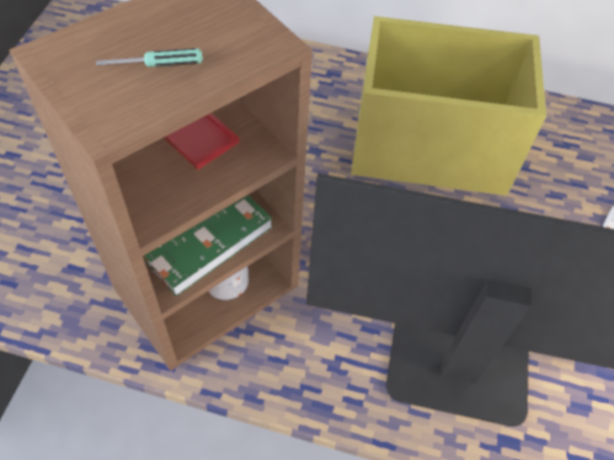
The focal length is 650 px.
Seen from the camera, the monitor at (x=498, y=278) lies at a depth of 821mm.
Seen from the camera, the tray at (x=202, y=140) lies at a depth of 831mm.
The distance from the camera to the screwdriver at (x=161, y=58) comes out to 654mm.
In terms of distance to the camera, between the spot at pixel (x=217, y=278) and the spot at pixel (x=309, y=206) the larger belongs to the spot at pixel (x=309, y=206).
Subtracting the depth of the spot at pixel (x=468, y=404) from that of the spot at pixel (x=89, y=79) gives -363mm.
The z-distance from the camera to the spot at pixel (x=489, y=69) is 1242mm.
